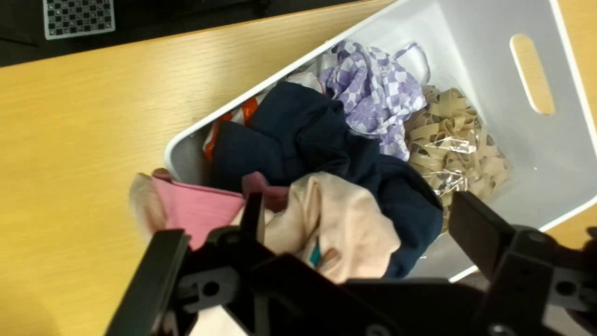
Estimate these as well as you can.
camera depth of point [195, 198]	271 mm
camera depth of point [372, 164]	339 mm
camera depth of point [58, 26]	1052 mm
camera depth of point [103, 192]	476 mm
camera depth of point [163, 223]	296 mm
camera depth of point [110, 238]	495 mm
